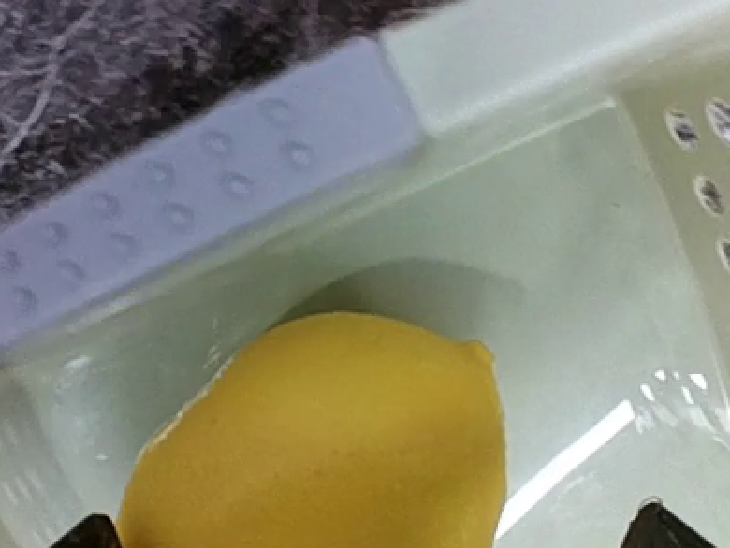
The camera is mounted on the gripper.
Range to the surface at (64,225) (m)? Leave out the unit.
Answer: 0.058
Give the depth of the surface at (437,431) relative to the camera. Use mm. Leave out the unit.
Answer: 100
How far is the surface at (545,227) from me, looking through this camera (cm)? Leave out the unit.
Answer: 13.9
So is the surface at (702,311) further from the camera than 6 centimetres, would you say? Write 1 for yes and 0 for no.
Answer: 1
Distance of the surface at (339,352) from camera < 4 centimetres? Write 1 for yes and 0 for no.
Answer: 0
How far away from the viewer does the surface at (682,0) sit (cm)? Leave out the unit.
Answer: 5.5
